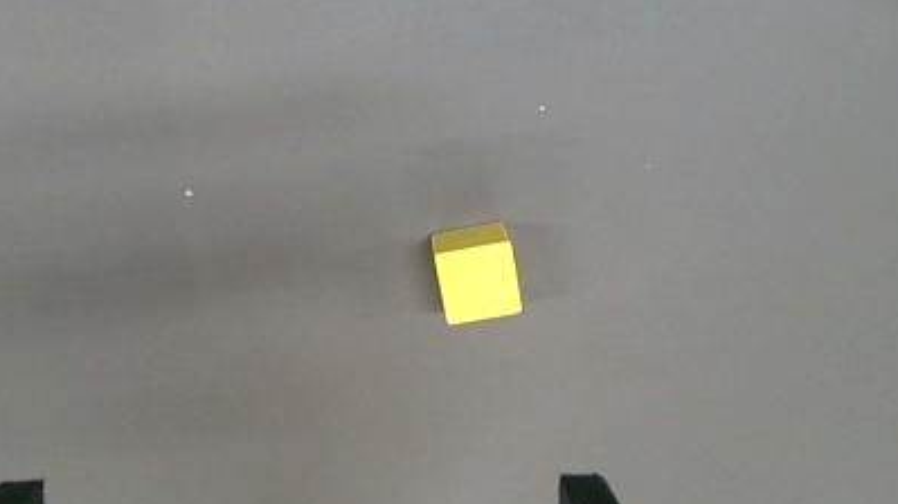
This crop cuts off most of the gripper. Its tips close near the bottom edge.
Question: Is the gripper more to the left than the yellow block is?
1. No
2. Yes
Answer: 2

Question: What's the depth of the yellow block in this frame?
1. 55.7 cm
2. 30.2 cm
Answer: 1

